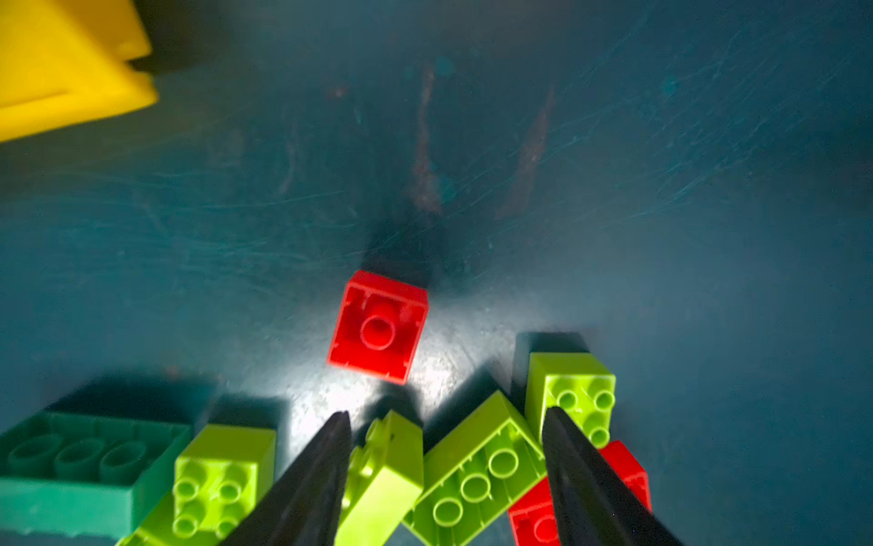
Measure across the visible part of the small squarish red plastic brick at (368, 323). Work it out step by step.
Real size ≈ 3.3 cm
Edges: (339, 315), (419, 338)
Size in the image = √((419 − 339)² + (338 − 315)²) = 83 px
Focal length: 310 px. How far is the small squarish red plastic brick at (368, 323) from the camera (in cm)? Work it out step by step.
Depth = focal length × real size / size in the image = 310 × 3.3 / 83 = 12.3 cm
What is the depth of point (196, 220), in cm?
12.8
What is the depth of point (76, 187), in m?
0.122
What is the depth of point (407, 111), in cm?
12.8
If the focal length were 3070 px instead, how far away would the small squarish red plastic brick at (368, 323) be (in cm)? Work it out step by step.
Depth = focal length × real size / size in the image = 3070 × 3.3 / 83 = 122.1 cm
